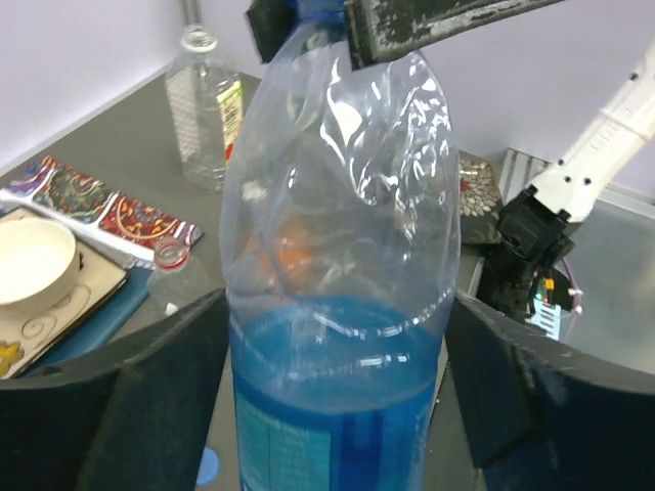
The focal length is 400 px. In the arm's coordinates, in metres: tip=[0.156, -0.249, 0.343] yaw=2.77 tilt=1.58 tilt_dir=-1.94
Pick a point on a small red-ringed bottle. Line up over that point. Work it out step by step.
Small red-ringed bottle: pixel (169, 268)
Where the gripper would land: (335, 297)
Gap right in the image ≈ -0.140 m
Gap up in the image ≈ 0.141 m
Image right, in the arm's axes = (cos(yaw), sin(yaw)) = (cos(2.77), sin(2.77)) = (-0.932, 0.363)
Image up, in the arm's axes = (-sin(yaw), cos(yaw)) = (-0.363, -0.932)
Move = gap right × image right + gap up × image up = -0.140 × (-0.932, 0.363) + 0.141 × (-0.363, -0.932) = (0.079, -0.182) m
Target = tip + move = (0.156, -0.249) + (0.079, -0.182) = (0.235, -0.431) m
Length of the move = √(0.079² + (-0.182)²) = 0.198 m
Lined up before the move (within 0.02 m)? 0.198 ≥ 0.02, so no
